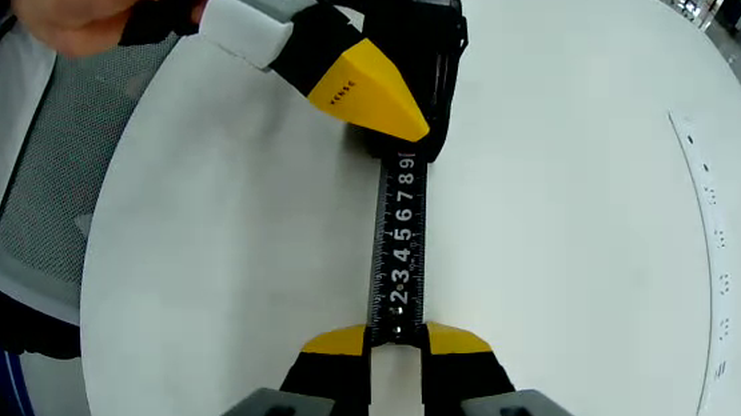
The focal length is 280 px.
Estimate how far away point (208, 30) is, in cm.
6.6
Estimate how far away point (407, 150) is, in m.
0.140
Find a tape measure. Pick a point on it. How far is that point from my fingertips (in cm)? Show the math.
Where the fingertips would meet: at (408, 321), depth: about 12.5 cm
Tape measure: at (397, 299), depth: about 11.5 cm
Ahead = object depth - fingertip depth = 11.5 - 12.5 = -1.0 cm
Right of the fingertips: about -0.5 cm
Down from the fingertips: about -1.6 cm
Straight-line distance = sqrt(ahead^2 + right^2 + down^2) = sqrt((-1.0)^2 + (-0.5)^2 + (-1.6)^2) = 2.0 cm
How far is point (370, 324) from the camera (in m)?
0.115
